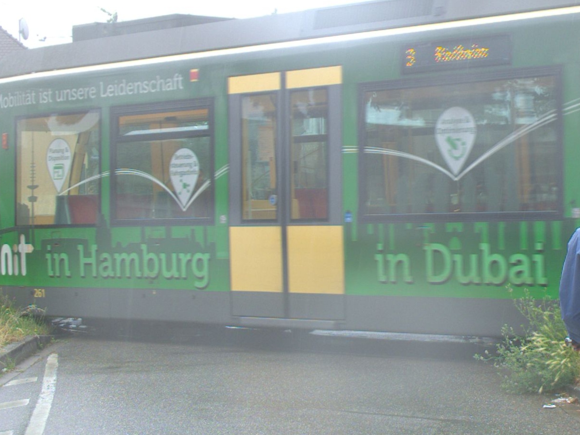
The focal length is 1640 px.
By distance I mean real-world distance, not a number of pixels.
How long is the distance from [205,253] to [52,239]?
8.46 feet

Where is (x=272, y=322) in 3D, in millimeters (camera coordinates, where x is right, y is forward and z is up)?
(-170, 15881, -1010)

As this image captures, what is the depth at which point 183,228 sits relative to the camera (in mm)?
16743

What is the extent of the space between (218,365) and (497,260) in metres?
2.72

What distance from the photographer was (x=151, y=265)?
17224 mm

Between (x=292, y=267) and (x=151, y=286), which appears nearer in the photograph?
(x=292, y=267)

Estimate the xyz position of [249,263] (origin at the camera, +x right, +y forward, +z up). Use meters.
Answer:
(-0.39, 16.14, -0.45)

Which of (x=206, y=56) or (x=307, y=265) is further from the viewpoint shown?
(x=206, y=56)

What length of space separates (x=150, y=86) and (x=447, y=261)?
4413 mm

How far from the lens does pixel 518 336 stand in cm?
1234

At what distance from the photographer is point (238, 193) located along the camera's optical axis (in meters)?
16.3

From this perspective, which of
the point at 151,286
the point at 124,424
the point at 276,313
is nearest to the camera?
the point at 124,424

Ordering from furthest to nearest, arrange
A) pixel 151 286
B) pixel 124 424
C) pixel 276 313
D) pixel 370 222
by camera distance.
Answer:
pixel 151 286, pixel 276 313, pixel 370 222, pixel 124 424

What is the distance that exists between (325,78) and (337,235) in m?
1.47

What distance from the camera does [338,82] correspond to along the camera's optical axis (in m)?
15.4

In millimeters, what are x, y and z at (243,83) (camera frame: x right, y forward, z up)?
(-450, 16170, 1313)

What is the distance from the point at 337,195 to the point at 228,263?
1722 mm

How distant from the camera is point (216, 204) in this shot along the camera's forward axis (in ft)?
53.8

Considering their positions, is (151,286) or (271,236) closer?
(271,236)

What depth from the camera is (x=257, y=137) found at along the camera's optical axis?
54.5ft

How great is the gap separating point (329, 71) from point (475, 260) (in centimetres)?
252

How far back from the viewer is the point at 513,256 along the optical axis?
13.8 m

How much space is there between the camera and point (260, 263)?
16.1 m
